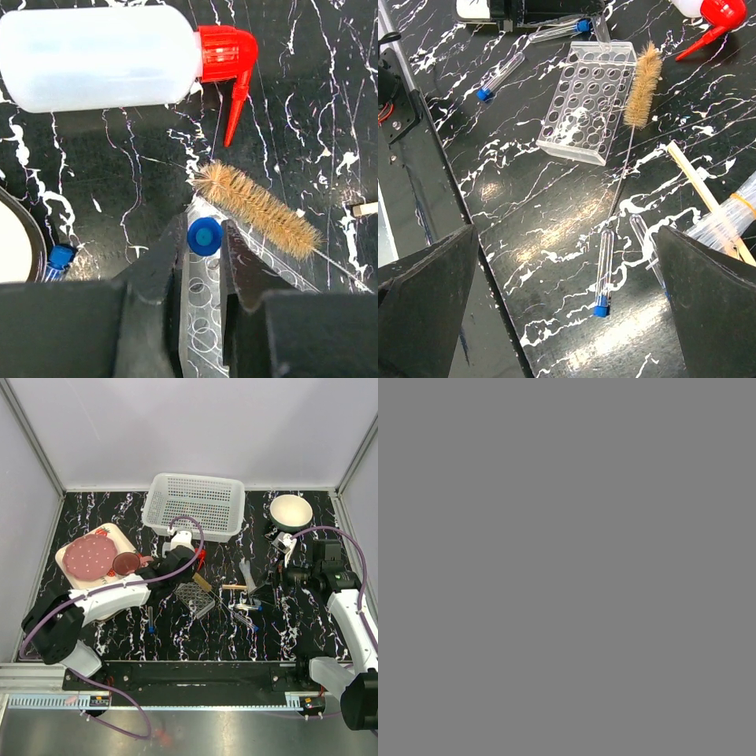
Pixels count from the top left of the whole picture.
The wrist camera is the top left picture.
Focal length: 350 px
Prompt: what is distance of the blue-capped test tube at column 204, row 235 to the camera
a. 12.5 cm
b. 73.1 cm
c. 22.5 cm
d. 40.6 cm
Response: a

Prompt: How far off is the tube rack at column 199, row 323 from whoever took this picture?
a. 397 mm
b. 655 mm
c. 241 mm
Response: c

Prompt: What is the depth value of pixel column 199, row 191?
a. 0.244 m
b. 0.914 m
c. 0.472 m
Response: a

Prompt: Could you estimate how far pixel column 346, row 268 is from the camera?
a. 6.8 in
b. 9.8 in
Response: b

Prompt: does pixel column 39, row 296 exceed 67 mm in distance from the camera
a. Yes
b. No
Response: b

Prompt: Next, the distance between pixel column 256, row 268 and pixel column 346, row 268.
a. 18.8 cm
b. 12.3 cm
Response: a

